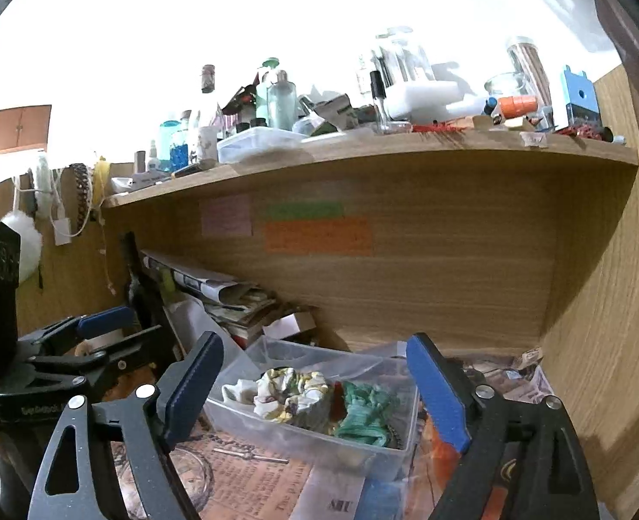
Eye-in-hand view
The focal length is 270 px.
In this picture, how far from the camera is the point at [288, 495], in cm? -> Around 21 centimetres
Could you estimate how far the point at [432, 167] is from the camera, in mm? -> Around 297 millimetres
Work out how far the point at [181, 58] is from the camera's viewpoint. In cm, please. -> Around 49 centimetres
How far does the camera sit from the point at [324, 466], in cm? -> Around 24 centimetres
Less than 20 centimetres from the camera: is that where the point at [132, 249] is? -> No
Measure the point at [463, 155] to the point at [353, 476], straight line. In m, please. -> Around 0.35 metres
